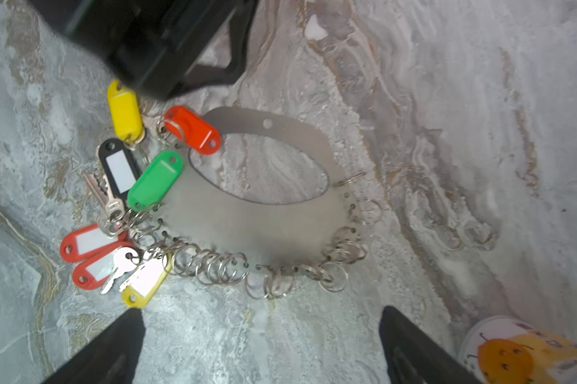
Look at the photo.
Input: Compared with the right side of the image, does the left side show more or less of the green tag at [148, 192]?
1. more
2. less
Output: 1.
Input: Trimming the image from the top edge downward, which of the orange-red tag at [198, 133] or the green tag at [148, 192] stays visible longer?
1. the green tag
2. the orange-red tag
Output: 1.
